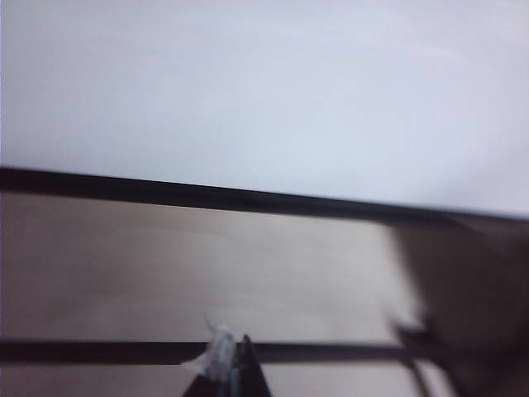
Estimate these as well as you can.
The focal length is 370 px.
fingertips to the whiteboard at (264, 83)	32.9 centimetres
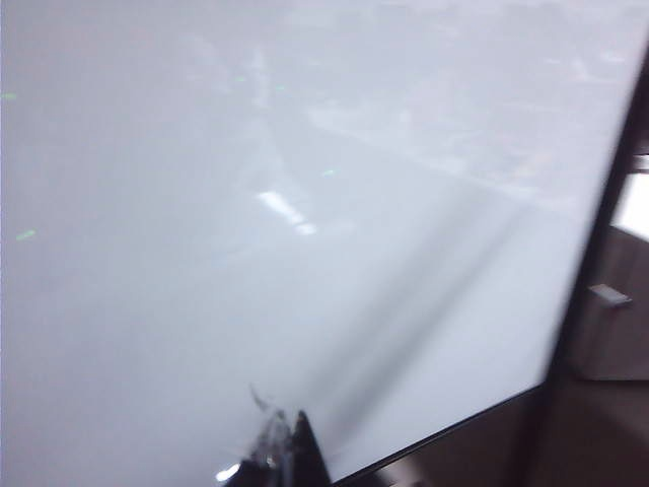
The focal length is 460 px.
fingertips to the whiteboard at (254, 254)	31.0 centimetres
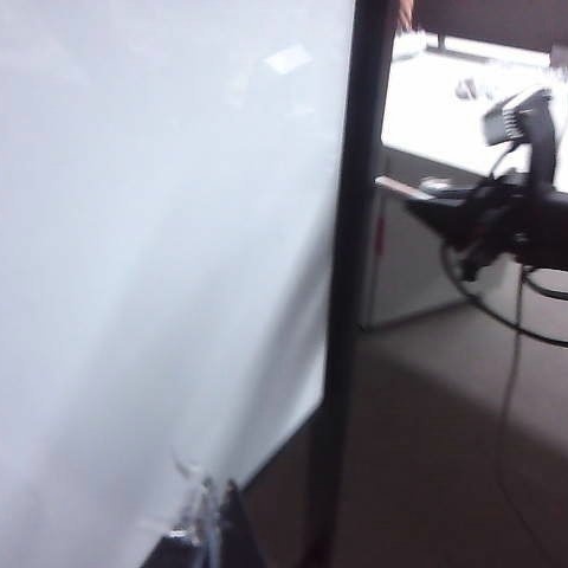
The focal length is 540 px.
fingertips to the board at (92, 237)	18.9 centimetres
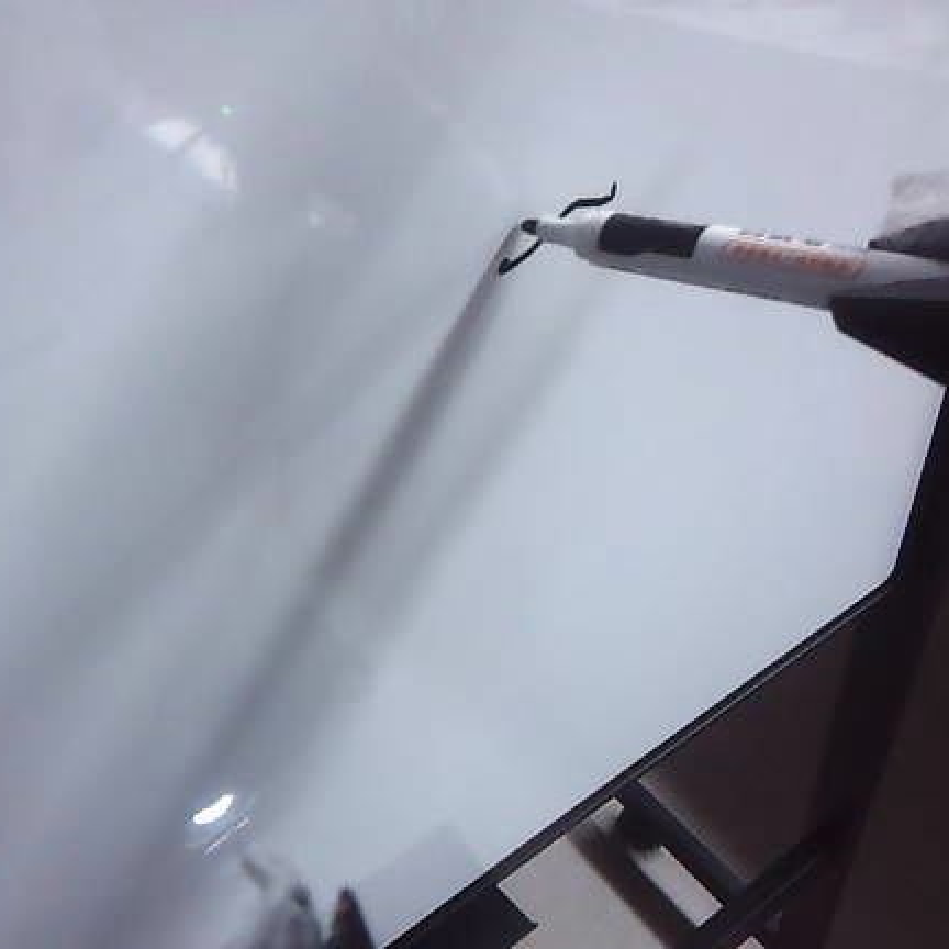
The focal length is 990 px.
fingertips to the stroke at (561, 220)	22.8 centimetres
